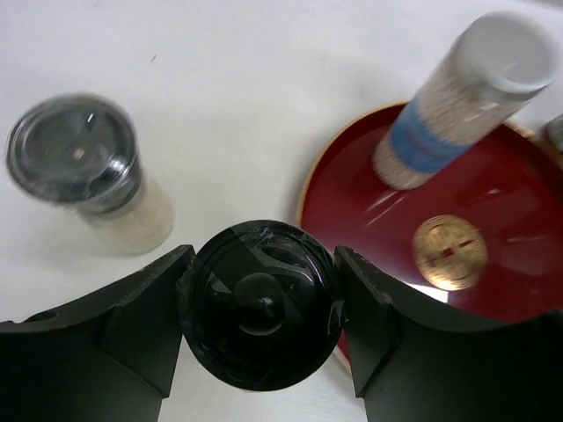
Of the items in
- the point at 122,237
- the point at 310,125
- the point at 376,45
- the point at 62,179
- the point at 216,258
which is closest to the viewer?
the point at 216,258

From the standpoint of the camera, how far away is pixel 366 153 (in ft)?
1.119

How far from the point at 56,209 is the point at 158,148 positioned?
10.2 cm

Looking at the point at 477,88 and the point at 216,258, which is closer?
the point at 216,258

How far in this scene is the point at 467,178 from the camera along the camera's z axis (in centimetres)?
34.7

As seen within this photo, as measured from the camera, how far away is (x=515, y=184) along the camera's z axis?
351 millimetres

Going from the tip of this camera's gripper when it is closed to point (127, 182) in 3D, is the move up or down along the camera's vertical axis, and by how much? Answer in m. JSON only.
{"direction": "up", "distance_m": 0.034}

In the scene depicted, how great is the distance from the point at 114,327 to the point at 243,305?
44 millimetres

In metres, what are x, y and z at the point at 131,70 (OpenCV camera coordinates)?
(-0.143, -0.145, 0.341)

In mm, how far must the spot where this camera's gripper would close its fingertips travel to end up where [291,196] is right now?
176

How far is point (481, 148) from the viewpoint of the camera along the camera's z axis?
360 millimetres

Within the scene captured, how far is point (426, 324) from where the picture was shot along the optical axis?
2.48 inches

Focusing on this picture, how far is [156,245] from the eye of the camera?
11.29 inches

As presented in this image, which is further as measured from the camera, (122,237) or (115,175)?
(122,237)

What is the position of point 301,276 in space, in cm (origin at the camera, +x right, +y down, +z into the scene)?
(1.0, 2.3, 12.9)

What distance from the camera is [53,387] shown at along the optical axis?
0.061 meters

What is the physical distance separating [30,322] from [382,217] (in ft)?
0.964

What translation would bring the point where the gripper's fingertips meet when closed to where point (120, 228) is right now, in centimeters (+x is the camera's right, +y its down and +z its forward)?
(-9.9, -0.8, 8.0)

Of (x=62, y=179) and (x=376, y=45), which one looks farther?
(x=376, y=45)

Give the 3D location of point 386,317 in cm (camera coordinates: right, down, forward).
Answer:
(2.6, 2.3, 7.8)

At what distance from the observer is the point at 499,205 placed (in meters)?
0.342

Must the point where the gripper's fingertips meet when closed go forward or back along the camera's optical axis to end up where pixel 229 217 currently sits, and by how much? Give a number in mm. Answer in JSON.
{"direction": "forward", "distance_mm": 158}

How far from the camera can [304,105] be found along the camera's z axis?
0.353 m

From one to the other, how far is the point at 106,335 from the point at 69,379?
0.043 ft

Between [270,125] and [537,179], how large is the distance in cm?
28.4

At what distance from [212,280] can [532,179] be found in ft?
1.234

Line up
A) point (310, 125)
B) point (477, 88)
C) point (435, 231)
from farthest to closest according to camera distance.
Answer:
point (310, 125), point (435, 231), point (477, 88)
